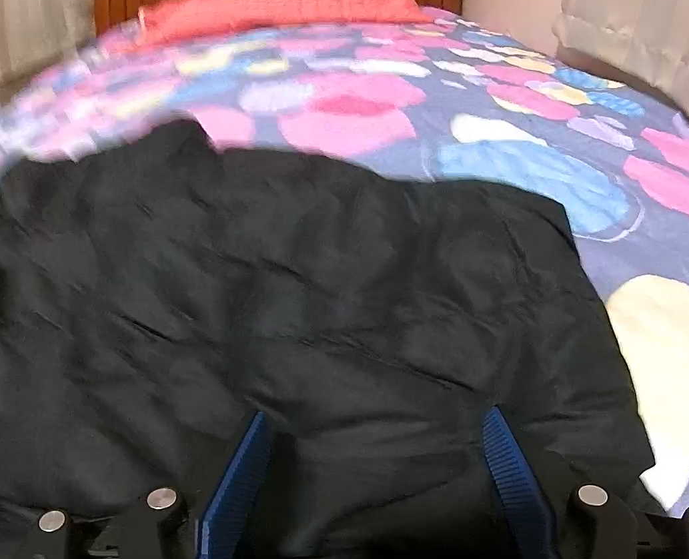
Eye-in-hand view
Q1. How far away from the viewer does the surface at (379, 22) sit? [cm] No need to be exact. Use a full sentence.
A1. Relative to the camera, the surface at (379, 22) sits at a depth of 94 cm.

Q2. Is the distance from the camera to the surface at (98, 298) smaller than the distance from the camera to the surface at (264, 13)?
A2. Yes

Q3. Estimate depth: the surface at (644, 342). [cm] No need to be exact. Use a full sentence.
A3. The surface at (644, 342) has a depth from the camera of 15 cm.

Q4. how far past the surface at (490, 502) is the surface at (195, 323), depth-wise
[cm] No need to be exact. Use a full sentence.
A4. In this image, the surface at (195, 323) is behind the surface at (490, 502) by roughly 5 cm.

